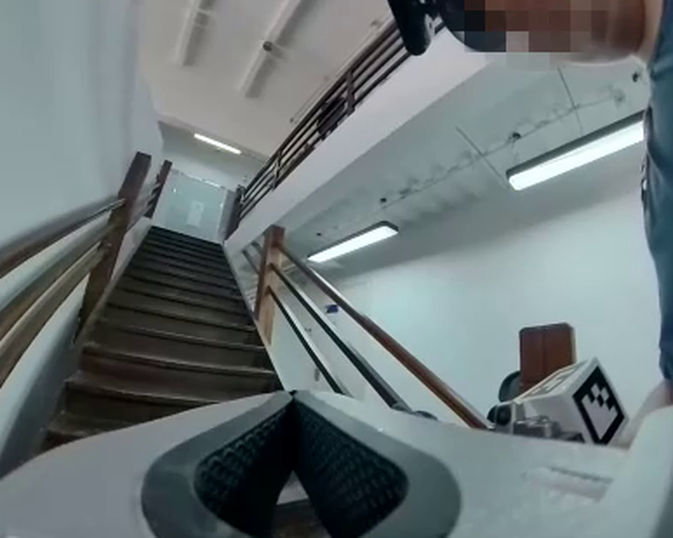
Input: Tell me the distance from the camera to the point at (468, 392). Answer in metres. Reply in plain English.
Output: Seen from the camera, the point at (468, 392) lies at a depth of 1.83 m.
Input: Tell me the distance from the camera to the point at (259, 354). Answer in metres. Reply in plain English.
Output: The point at (259, 354) sits 1.83 m from the camera.
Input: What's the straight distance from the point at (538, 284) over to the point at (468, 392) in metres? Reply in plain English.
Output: The vector from the point at (538, 284) to the point at (468, 392) has a length of 0.93 m.
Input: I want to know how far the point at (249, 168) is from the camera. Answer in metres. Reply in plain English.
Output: In camera coordinates, the point at (249, 168) has a depth of 5.91 m.
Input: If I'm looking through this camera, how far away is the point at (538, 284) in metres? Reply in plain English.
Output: The estimated depth of the point at (538, 284) from the camera is 1.67 m.
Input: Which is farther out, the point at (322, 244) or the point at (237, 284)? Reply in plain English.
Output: Between the point at (322, 244) and the point at (237, 284), the more distant from the lens is the point at (322, 244).
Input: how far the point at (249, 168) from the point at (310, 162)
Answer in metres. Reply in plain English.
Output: The direct distance between the point at (249, 168) and the point at (310, 162) works out to 4.58 m.
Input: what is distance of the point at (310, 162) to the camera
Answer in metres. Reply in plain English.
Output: The estimated depth of the point at (310, 162) from the camera is 2.05 m.
